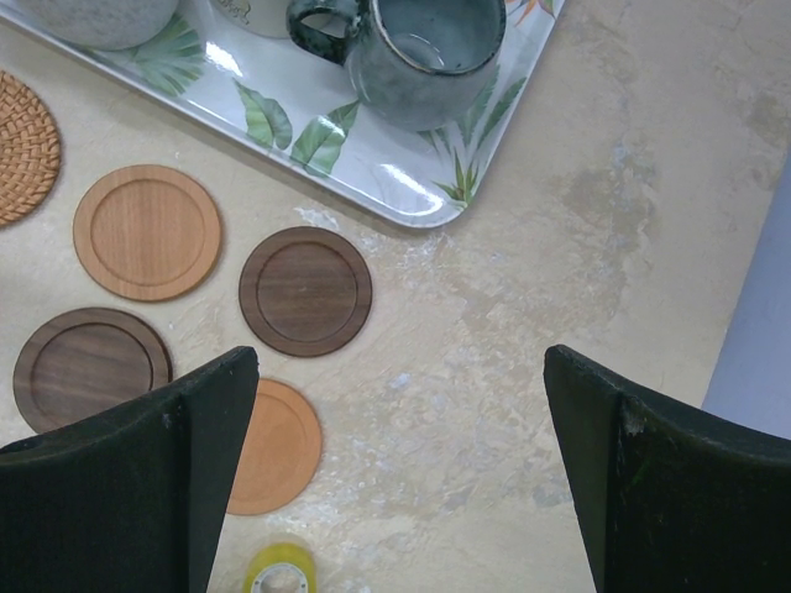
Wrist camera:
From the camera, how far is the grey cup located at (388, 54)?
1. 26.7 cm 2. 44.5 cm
1
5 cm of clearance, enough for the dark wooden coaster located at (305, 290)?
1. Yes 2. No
2
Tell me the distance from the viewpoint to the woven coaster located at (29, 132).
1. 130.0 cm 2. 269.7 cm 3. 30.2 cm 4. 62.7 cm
3
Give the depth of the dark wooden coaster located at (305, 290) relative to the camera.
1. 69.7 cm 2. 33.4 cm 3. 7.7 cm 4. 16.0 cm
2
